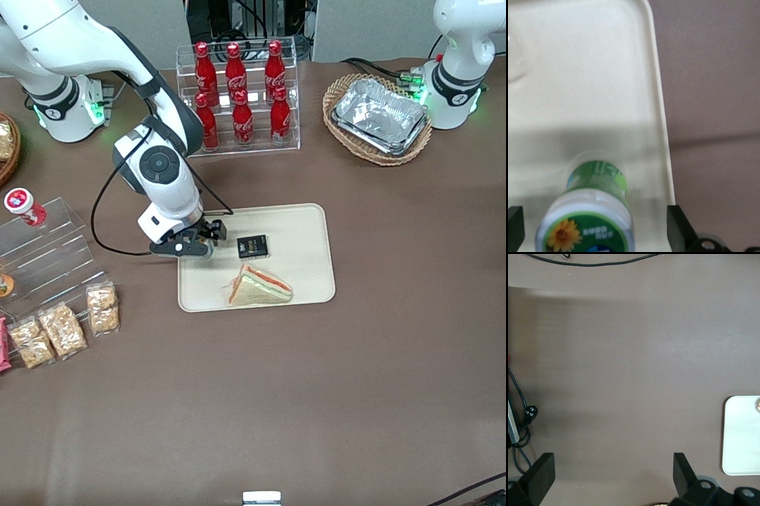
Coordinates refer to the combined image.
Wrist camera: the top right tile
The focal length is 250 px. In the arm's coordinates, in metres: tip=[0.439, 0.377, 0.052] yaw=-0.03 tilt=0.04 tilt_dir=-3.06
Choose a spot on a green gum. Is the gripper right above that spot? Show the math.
Green gum: at (588, 226)
Where the gripper would land: (597, 208)
Error right in the image ≈ -0.002 m
Error up in the image ≈ 0.003 m
Image right, in the arm's axes = (cos(yaw), sin(yaw)) = (cos(-0.03), sin(-0.03)) = (1.000, -0.030)
Image up, in the arm's axes = (-sin(yaw), cos(yaw)) = (0.030, 1.000)
Move = error right · image right + error up · image up = -0.002 · (1.000, -0.030) + 0.003 · (0.030, 1.000) = (-0.002, 0.003) m
Goal = tip + move = (0.439, 0.377) + (-0.002, 0.003) = (0.437, 0.380) m
Length of the move = √((-0.002)² + 0.003²) = 0.004 m
Lined up (within 0.02 m)? 0.004 < 0.02, so yes
